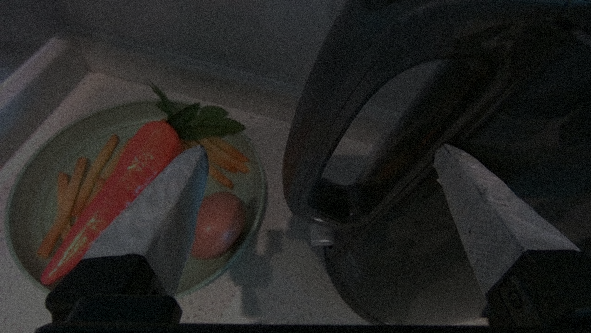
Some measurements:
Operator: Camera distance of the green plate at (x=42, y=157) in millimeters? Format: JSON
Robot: {"value_mm": 265}
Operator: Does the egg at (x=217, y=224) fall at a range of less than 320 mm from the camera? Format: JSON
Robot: {"value": true}
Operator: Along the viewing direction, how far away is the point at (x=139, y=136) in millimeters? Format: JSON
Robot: {"value_mm": 260}
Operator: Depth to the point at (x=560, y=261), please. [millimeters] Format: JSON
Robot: {"value_mm": 72}
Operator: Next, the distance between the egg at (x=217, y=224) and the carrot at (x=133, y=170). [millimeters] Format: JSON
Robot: {"value_mm": 83}
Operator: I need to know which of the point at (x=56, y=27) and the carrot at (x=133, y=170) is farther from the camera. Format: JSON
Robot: {"value": "point at (x=56, y=27)"}
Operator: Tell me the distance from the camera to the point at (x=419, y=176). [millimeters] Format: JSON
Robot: {"value_mm": 145}
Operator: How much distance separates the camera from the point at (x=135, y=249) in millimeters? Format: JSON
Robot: {"value_mm": 76}
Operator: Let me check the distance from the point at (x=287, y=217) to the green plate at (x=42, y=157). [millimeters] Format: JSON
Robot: {"value_mm": 229}
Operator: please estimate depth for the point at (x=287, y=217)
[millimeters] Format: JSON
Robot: {"value_mm": 296}
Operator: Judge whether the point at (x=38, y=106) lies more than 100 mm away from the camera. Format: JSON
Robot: {"value": true}
